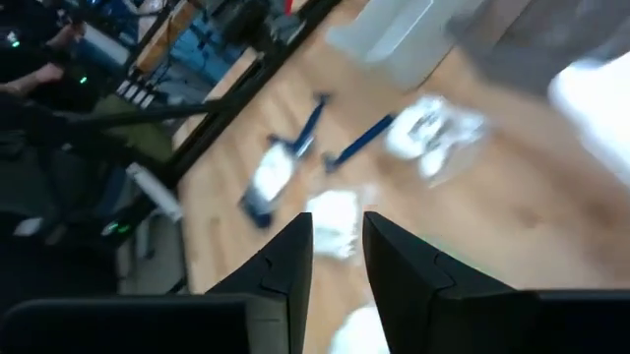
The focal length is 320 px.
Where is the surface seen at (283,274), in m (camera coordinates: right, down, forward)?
(-0.006, 0.020, 0.065)

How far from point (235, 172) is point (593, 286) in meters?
0.52

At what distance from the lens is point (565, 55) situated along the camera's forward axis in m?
0.31

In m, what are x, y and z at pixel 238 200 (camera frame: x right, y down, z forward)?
(-0.130, 0.043, 0.561)

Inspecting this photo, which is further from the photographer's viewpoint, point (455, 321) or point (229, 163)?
point (229, 163)

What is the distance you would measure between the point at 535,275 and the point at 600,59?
17.2 cm

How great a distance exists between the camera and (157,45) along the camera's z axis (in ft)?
4.92

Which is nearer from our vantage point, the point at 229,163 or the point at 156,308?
the point at 156,308

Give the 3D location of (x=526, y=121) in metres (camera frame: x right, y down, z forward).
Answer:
(0.210, -0.053, 0.314)

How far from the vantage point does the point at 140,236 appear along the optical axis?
2471 millimetres

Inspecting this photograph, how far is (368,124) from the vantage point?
1.442 ft

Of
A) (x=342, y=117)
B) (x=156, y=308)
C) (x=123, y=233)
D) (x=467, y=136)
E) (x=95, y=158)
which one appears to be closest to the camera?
(x=156, y=308)

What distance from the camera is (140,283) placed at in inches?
92.86

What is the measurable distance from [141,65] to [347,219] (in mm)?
1563

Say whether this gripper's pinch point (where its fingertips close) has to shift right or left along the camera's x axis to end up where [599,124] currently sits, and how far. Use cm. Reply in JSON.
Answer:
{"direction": "right", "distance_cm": 17.8}

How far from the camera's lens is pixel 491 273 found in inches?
11.06

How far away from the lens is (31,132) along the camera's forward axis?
0.56 meters

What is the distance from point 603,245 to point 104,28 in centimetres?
200.6

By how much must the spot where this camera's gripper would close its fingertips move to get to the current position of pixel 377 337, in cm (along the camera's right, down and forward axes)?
(5.1, 13.6, 19.6)

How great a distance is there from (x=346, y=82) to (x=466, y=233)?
0.30 metres

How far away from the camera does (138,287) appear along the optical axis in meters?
2.36

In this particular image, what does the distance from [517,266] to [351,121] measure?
27.4cm

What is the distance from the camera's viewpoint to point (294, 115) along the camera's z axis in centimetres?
55.8

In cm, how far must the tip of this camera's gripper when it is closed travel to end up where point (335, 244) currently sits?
28.0

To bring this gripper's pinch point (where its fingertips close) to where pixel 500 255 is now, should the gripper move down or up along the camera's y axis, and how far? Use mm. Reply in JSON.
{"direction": "down", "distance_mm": 52}

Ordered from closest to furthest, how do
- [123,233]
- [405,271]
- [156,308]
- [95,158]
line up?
[156,308]
[405,271]
[95,158]
[123,233]

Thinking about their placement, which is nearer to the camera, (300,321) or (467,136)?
(300,321)
